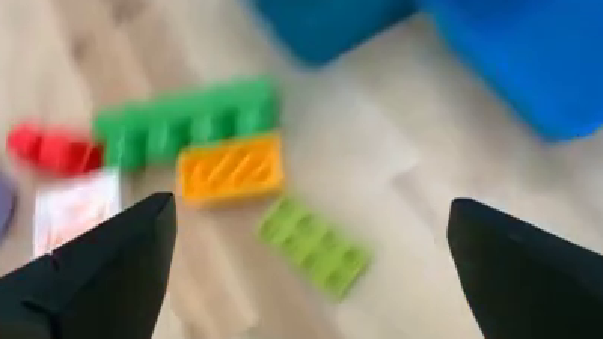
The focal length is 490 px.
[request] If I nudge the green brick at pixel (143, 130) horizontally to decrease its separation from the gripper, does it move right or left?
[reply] Right.
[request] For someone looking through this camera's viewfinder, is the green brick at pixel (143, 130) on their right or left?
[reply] Left.
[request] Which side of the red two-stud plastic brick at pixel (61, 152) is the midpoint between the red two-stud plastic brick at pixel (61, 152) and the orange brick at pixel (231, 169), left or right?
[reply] Right.
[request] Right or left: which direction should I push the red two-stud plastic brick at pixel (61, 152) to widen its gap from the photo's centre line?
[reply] Left.
